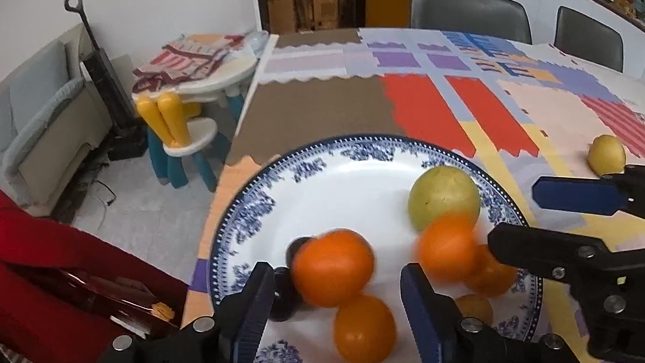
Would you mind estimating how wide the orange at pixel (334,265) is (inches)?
About 1.7 inches, judging by the image.
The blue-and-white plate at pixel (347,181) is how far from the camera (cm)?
22.6 centimetres from the camera.
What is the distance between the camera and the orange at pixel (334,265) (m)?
0.132 metres.
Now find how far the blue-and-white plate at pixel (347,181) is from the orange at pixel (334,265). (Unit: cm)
Approximately 10.3 centimetres.
